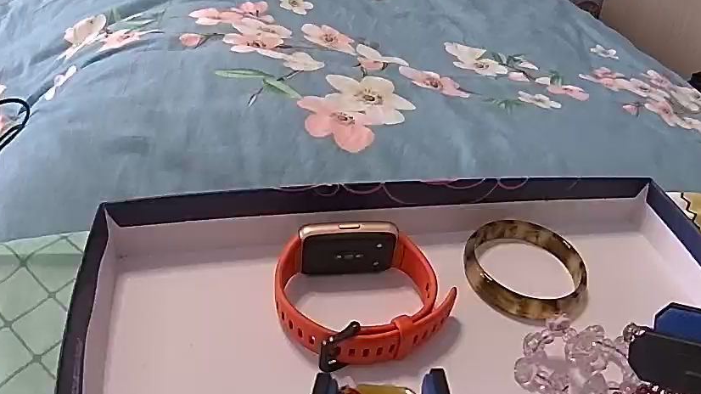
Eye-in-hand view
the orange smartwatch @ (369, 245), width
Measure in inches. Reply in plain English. Edge to edge, the orange smartwatch @ (369, 245) spans 2.6 inches.
